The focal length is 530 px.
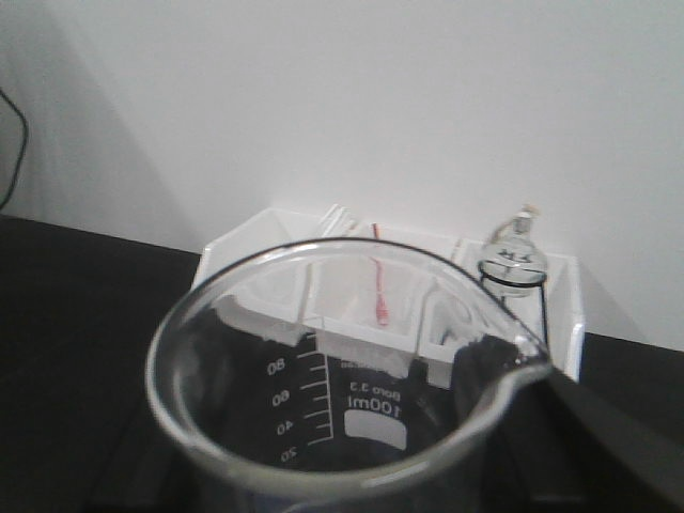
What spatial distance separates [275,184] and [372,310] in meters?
0.731

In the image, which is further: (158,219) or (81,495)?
(158,219)

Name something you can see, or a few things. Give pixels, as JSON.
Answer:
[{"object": "beaker", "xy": [354, 410]}]

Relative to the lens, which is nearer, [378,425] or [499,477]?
[499,477]

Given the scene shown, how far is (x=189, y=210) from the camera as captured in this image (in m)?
0.938

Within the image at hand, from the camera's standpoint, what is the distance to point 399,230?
80.8 centimetres

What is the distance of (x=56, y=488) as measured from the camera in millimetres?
473

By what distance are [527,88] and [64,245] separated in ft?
2.687

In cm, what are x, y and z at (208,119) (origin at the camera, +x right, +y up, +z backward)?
(-21.3, 19.6, -85.8)

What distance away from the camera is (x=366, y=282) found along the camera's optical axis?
0.451 ft

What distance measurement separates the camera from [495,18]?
66.5 centimetres

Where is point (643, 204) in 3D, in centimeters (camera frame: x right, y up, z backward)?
(38.8, 4.5, -68.1)

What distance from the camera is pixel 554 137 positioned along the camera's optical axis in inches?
27.15

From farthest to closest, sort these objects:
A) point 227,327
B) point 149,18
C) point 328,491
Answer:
point 149,18 > point 227,327 > point 328,491

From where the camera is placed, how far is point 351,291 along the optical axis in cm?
14.1

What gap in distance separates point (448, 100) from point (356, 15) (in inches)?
6.74

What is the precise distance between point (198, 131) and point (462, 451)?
857mm

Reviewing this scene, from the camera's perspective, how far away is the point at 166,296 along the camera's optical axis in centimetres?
80.6
